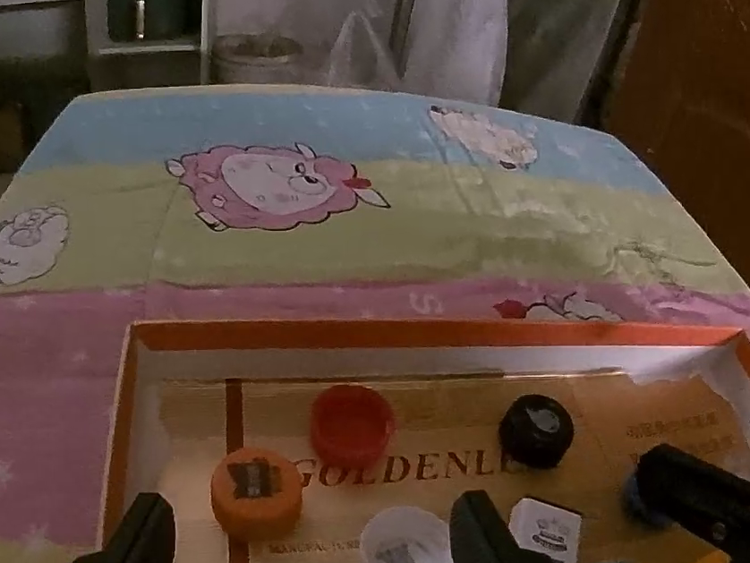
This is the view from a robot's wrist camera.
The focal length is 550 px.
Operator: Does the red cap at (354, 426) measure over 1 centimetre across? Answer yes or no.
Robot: Yes.
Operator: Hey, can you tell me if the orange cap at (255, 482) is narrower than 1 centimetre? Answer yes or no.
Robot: No.
